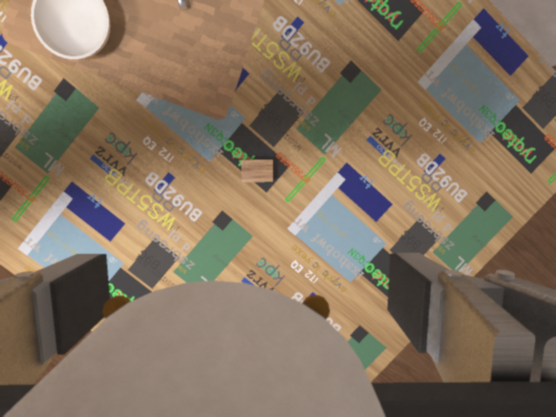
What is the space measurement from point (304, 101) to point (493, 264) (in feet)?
3.481

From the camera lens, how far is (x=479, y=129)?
17.37 inches

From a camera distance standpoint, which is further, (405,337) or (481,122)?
(405,337)

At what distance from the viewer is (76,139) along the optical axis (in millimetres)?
425

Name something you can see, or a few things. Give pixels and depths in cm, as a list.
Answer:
- bowl (71, 26): 40.1 cm
- block (256, 170): 42.0 cm

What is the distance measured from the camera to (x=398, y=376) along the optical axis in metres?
1.199

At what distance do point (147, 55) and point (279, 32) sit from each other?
0.543 ft

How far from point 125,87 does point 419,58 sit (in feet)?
1.221

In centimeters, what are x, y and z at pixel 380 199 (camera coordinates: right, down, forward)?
(13.9, -1.2, 45.1)

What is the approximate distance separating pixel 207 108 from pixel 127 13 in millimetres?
144

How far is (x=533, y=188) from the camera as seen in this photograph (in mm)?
456

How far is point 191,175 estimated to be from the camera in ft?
1.434

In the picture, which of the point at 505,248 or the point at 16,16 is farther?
the point at 505,248

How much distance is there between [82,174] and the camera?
0.432 m

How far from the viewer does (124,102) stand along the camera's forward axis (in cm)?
42.1

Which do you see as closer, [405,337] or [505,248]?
[405,337]

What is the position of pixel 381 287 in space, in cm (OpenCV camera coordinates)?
(14.6, 11.0, 46.9)

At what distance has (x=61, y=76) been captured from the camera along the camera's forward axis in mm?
413
